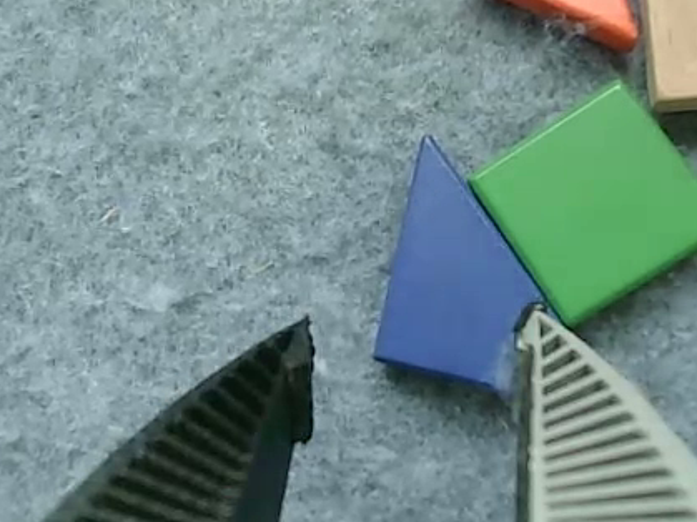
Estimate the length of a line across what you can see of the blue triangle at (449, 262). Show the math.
Actual size ≈ 2.7 cm
Edge pixels: (396, 250), (532, 281)
Size in pixels = sqrt((532 - 396)^2 + (281 - 250)^2) = 139 px
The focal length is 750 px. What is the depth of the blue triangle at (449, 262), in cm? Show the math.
Depth = focal length * actual size / size in pixels = 750 * 2.7 / 139 = 14.6 cm
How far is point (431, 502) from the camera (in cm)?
14.9
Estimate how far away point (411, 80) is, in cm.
16.3
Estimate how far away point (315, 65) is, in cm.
17.0
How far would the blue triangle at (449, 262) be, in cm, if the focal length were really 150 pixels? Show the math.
Depth = focal length * actual size / size in pixels = 150 * 2.7 / 139 = 2.9 cm
